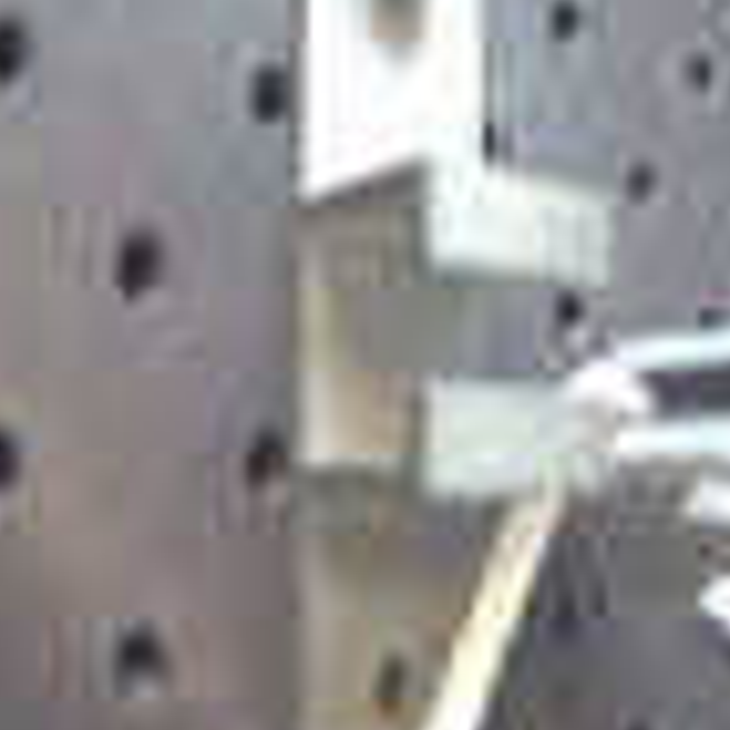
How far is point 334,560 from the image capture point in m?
0.131

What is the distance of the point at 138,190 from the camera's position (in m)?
0.121

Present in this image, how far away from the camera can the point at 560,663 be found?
0.157 m

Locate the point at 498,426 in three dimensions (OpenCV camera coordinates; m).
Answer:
(0.014, 0.005, 0.114)

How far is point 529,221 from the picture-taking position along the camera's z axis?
118mm

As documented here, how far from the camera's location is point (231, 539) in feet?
0.414

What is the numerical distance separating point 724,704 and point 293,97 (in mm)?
111

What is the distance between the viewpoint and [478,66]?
15.1 centimetres

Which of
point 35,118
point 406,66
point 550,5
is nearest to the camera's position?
point 35,118

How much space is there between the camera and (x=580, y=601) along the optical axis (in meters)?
0.161

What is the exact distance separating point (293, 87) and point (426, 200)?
3.0 cm

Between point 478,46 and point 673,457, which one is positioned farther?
point 478,46

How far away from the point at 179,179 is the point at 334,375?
26mm

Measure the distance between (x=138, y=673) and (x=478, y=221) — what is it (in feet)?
0.185

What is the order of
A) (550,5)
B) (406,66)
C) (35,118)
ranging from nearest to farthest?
(35,118) → (406,66) → (550,5)

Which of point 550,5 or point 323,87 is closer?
point 323,87

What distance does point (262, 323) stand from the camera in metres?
0.130

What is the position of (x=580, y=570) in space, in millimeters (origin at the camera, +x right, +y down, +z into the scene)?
(32, 23, 159)

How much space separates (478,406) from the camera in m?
0.113

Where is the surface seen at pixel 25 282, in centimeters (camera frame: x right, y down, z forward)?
(-3.7, -0.7, 11.3)

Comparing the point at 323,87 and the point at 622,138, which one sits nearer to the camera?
the point at 323,87
